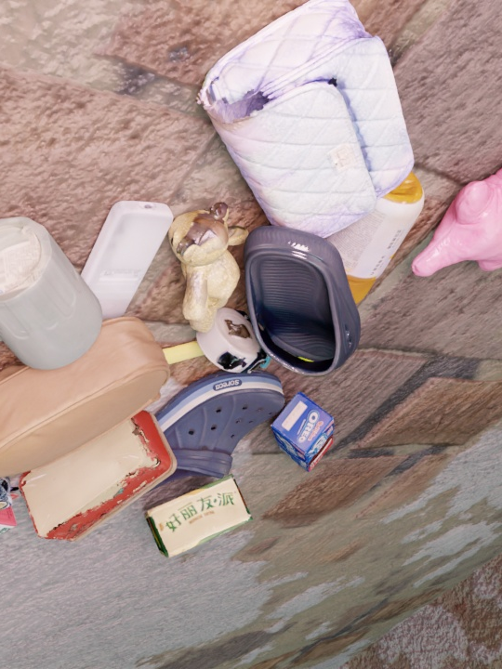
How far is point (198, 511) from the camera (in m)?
1.083
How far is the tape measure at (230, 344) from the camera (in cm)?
87.3
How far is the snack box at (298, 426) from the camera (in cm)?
108.8
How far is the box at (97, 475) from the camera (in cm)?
95.2
